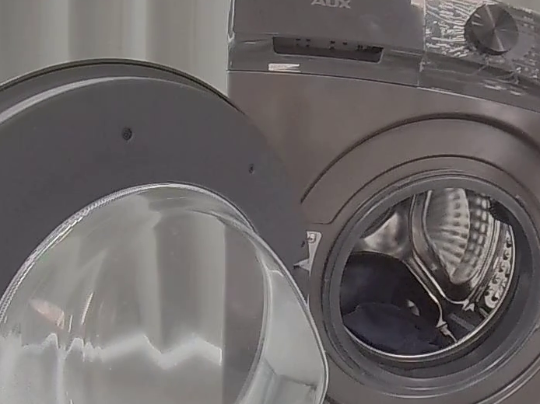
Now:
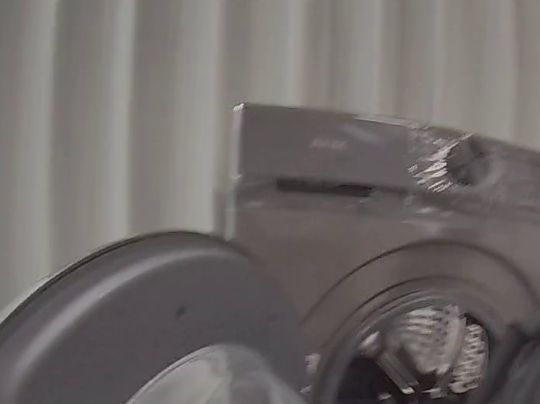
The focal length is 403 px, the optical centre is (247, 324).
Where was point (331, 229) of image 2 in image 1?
[336, 95]
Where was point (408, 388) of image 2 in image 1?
[437, 297]
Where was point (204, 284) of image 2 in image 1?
[157, 112]
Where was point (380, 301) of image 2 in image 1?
[389, 178]
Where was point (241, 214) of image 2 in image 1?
[235, 76]
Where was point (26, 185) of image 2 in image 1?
hidden
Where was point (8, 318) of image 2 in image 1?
out of view
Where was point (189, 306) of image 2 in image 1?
[139, 131]
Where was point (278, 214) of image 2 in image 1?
[278, 78]
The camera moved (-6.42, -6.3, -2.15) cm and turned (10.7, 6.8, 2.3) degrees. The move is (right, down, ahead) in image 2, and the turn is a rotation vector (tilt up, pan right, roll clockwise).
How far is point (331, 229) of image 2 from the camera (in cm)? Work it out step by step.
Same point in image 1: (336, 95)
Lens distortion: too large to triangulate
Depth by eye ~ 47.9 cm
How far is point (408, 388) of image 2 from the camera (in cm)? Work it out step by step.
Same point in image 1: (437, 297)
Lens distortion: too large to triangulate
Depth by eye ~ 89.4 cm
